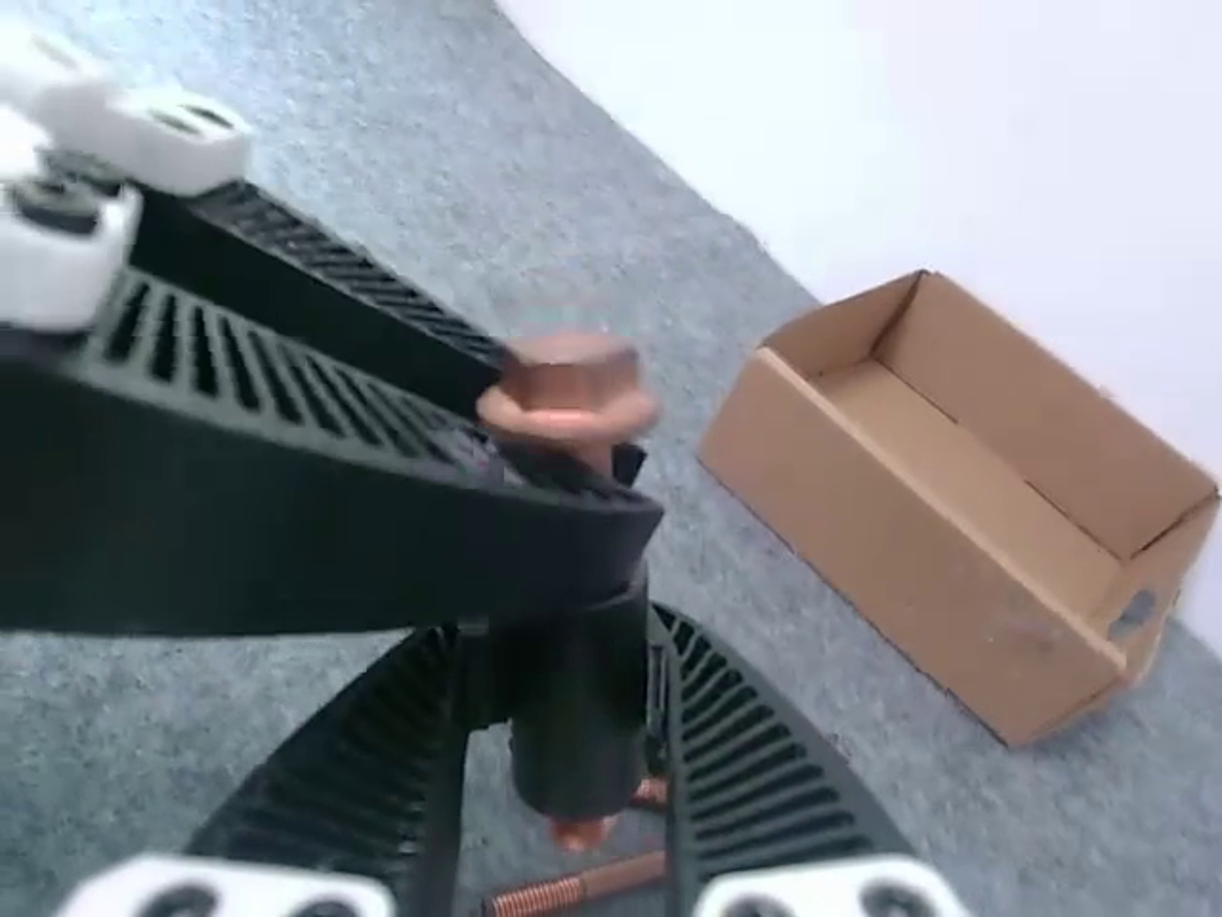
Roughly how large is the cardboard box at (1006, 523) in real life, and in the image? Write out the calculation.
Actual size ≈ 19.6 cm
Opposite edges: (782, 329), (1154, 650)
Size in the image = √((1154 − 782)² + (650 − 329)²) = 491 px
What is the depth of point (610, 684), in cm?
11.8
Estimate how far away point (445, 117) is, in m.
0.537
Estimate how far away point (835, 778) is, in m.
0.088
